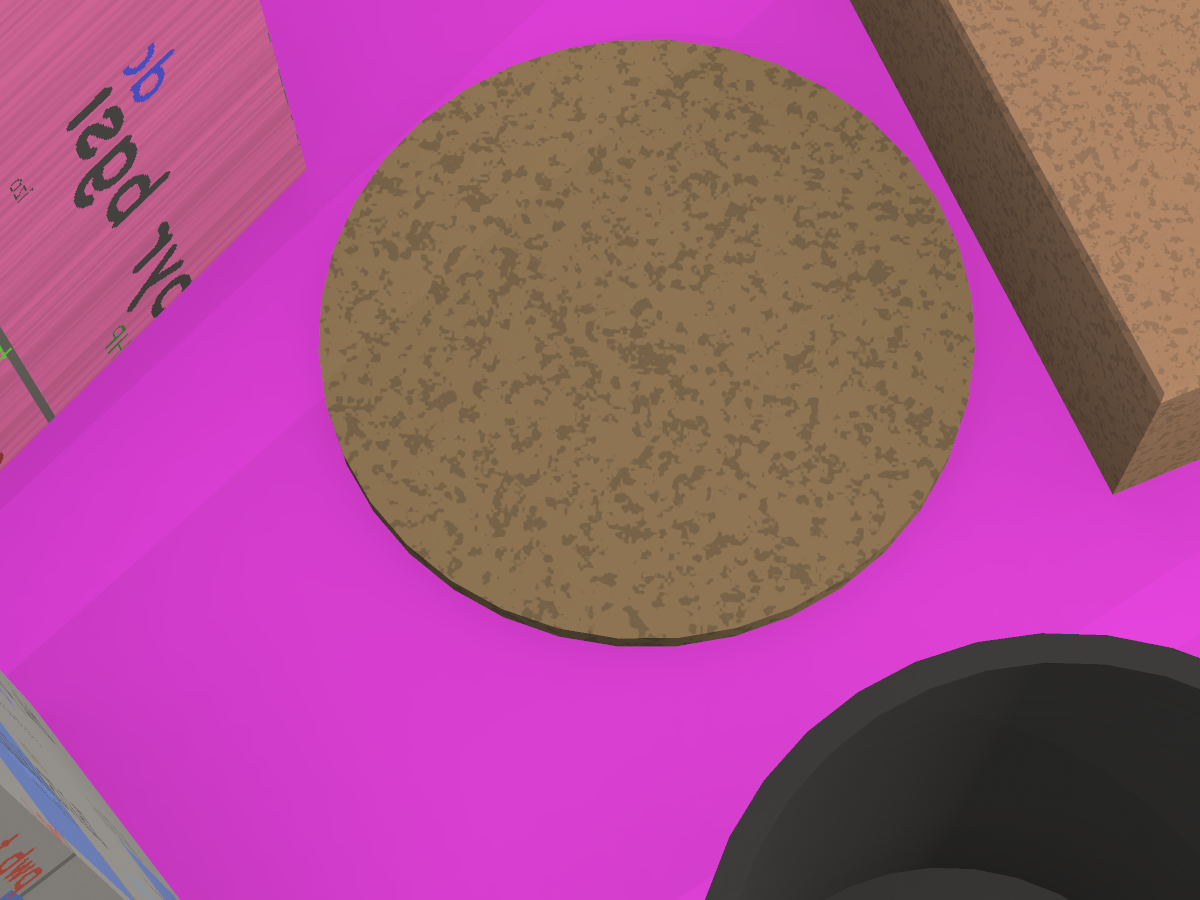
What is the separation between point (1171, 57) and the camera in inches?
13.13

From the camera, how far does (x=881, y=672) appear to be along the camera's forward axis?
0.340m

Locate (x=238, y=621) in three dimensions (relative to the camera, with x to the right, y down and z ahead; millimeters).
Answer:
(-52, 25, 345)

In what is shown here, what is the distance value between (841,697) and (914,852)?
3.1 cm

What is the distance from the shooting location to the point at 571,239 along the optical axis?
1.185 feet

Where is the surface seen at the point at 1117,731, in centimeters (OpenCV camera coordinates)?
(5.5, 3.0, 25.3)

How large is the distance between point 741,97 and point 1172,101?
0.069 meters

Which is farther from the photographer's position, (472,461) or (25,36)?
(472,461)

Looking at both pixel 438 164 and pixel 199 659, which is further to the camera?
pixel 438 164

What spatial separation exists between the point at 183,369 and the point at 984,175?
0.122 meters

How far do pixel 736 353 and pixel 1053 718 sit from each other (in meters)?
0.114

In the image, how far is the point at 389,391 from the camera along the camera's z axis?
353 mm

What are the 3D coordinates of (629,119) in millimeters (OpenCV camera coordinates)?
(5, -51, 369)

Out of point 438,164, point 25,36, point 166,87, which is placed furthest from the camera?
point 438,164

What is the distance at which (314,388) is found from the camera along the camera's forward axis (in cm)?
35.8

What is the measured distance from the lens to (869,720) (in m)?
0.231

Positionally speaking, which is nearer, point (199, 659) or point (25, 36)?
point (25, 36)

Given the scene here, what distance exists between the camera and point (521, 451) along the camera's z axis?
349 millimetres

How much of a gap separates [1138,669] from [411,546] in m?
0.137

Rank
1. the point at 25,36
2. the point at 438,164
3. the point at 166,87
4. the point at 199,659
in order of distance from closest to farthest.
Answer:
the point at 25,36 < the point at 166,87 < the point at 199,659 < the point at 438,164

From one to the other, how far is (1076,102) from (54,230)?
0.141m

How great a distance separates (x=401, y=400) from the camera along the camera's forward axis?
0.352 m

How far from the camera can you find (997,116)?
0.334 meters
